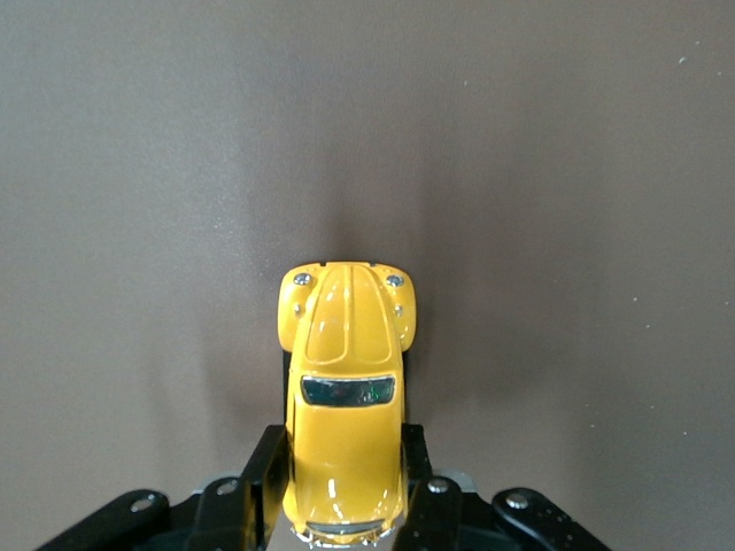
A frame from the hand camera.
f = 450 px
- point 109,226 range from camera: 15 centimeters
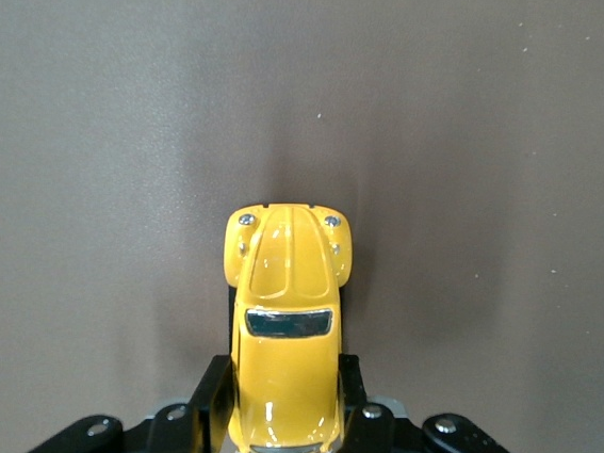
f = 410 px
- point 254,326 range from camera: 14 centimeters
